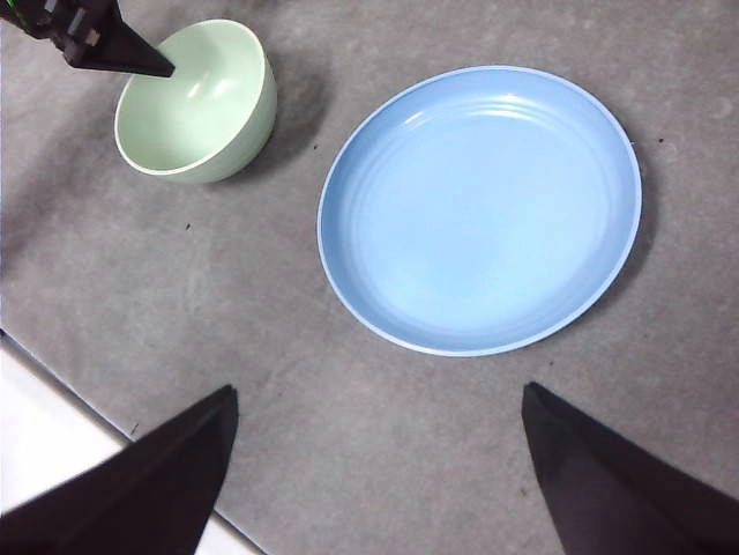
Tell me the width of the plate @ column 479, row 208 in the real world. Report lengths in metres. 0.198m
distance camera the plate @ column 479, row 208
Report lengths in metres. About 0.346m from the camera.
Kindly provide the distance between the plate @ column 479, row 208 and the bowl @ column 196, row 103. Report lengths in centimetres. About 27.1cm apart.
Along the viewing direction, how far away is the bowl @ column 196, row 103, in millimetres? Depth: 454mm.
